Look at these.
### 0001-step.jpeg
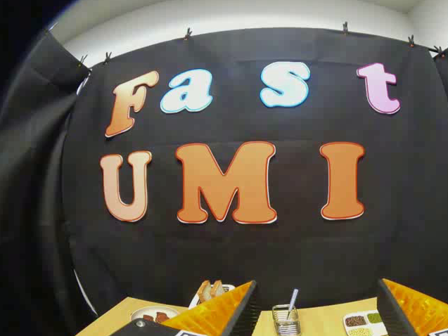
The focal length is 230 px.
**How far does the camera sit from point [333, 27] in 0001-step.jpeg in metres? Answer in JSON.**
{"result_m": 0.878}

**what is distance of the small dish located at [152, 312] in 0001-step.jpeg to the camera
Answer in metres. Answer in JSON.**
{"result_m": 0.676}

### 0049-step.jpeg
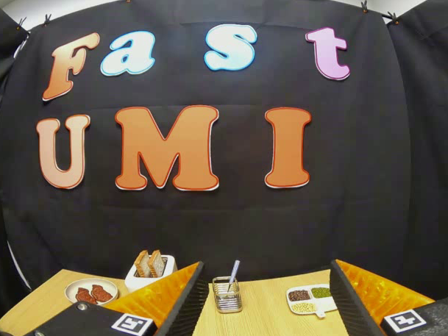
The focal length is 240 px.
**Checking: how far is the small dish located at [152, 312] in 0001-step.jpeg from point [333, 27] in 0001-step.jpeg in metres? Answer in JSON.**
{"result_m": 1.633}

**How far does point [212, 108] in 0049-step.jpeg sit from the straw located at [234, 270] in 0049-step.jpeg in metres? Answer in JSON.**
{"result_m": 0.573}

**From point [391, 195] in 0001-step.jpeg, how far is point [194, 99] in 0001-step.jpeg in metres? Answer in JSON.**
{"result_m": 0.847}

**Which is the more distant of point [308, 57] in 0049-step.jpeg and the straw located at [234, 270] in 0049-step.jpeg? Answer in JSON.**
{"result": "point [308, 57] in 0049-step.jpeg"}

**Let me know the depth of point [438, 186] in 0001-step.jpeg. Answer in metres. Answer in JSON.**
{"result_m": 0.572}

